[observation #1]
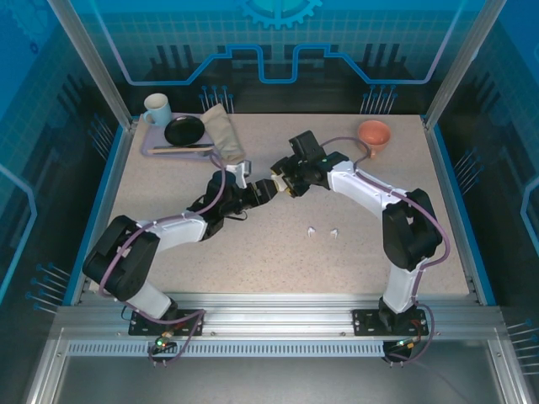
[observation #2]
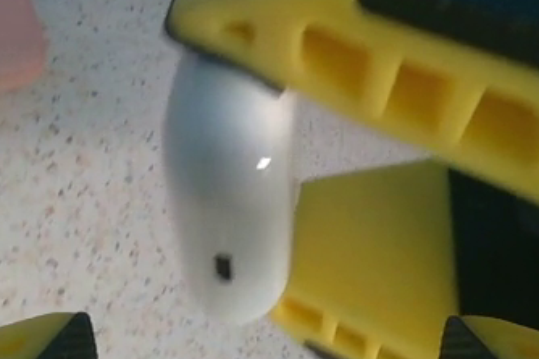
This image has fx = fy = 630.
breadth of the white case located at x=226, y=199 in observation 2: 0.8 in
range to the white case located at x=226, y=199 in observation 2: 3.7 in
